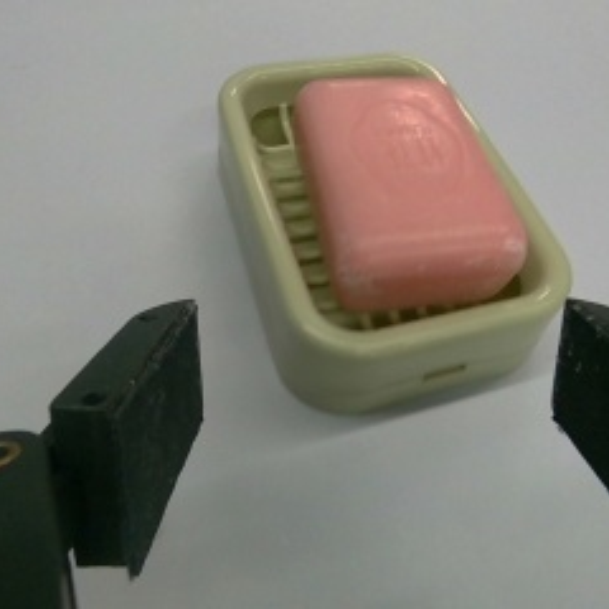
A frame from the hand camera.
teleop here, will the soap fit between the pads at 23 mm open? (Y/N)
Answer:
N
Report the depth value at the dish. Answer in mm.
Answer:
138 mm
